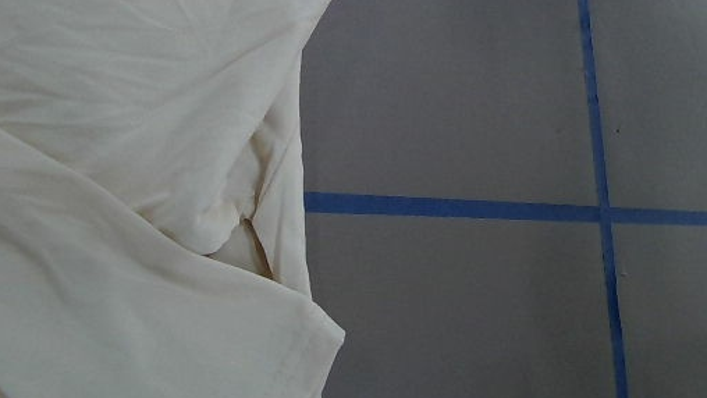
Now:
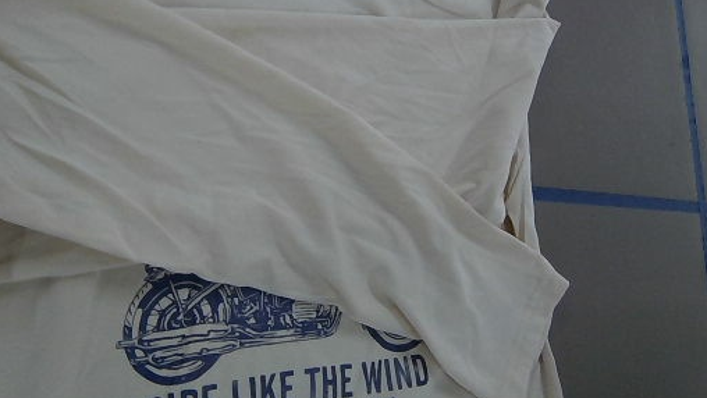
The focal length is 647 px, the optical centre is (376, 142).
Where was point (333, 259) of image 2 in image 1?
out of view
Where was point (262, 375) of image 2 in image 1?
out of view
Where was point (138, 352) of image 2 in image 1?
out of view
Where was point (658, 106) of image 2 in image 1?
[537, 79]
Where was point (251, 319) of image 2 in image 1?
out of view
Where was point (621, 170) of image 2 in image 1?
[470, 167]
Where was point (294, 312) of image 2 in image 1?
out of view
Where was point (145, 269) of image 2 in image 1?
out of view
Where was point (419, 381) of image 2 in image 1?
out of view
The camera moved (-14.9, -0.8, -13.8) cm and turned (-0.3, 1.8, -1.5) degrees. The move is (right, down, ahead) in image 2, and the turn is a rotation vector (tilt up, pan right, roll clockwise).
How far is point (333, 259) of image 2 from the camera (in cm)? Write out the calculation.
Match in image 1: out of view, so can't triangulate
Estimated depth ≈ 34.4 cm
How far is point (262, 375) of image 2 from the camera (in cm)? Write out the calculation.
Match in image 1: out of view, so can't triangulate
Estimated depth ≈ 32.0 cm
